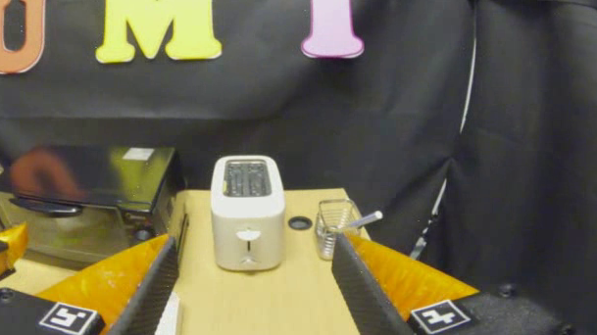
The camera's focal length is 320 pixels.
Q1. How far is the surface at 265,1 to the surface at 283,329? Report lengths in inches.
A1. 31.0 in

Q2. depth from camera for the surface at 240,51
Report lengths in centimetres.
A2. 72.3 cm

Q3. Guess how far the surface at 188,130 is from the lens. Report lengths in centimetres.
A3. 78.1 cm

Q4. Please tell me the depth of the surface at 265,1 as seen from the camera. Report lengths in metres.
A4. 0.679 m

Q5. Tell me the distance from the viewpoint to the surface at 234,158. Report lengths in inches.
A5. 23.9 in

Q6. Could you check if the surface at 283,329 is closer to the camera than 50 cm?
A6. yes

